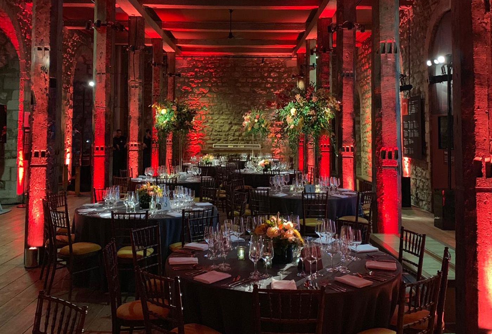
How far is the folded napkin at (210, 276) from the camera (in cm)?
253.3
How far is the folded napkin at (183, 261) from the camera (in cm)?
290.2
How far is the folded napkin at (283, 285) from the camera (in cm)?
238.3
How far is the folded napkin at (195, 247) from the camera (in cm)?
330.7
